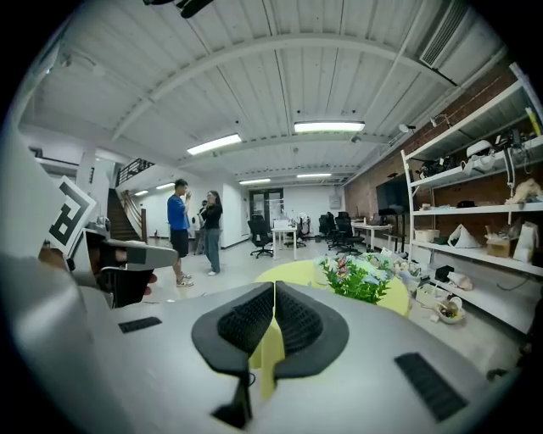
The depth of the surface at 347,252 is 11.5 feet.
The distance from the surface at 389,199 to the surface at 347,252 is 6.2 feet.
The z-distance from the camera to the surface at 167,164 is 10.5 feet.
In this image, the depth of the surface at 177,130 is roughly 7.2 feet.
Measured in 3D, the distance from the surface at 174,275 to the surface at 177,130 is 10.7 feet.
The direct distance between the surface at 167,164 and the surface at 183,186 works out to 8.5 feet.
